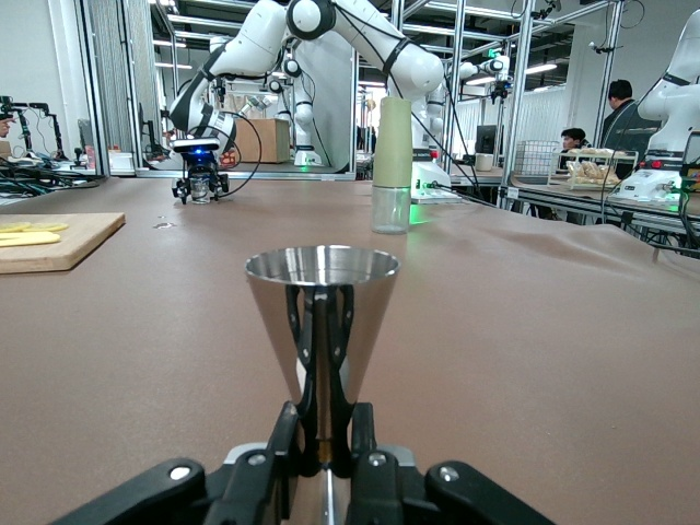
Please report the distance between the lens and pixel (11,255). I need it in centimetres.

Somewhere near 48.3 cm.

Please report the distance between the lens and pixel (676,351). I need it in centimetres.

Somewhere near 33.8 cm.

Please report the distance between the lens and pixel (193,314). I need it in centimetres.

Somewhere near 38.1 cm.

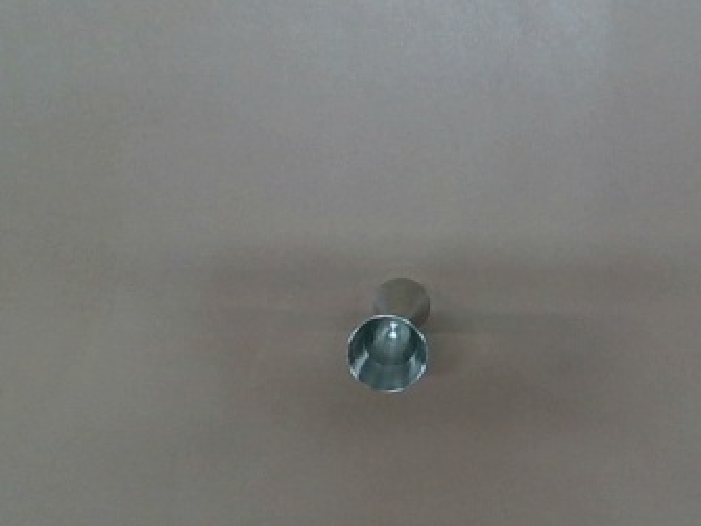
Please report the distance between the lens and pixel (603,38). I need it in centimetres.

Somewhere near 52.8 cm.

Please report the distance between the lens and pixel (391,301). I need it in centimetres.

Somewhere near 57.1 cm.

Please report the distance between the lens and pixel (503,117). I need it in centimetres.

Somewhere near 55.0 cm.

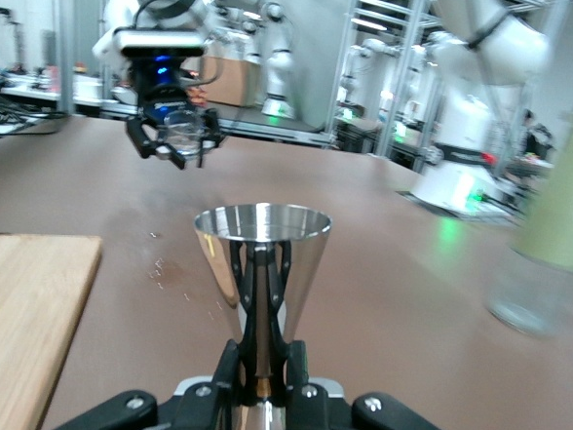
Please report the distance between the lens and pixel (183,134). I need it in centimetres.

Somewhere near 47.5 cm.

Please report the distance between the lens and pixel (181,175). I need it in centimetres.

Somewhere near 79.5 cm.

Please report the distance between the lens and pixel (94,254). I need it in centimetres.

Somewhere near 38.5 cm.

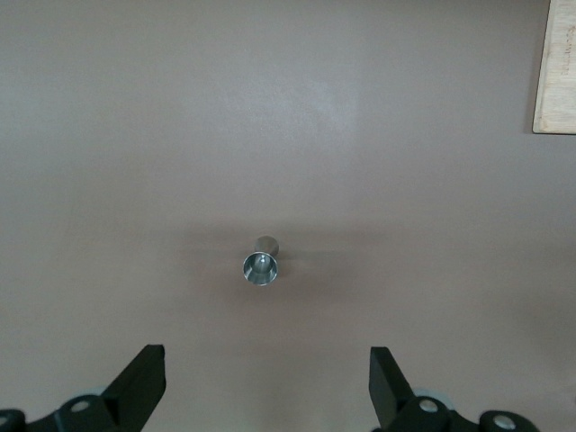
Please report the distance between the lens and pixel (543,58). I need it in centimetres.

Somewhere near 52.2 cm.

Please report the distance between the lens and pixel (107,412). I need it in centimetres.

Somewhere near 10.0 cm.

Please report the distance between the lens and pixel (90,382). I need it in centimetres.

Somewhere near 63.9 cm.

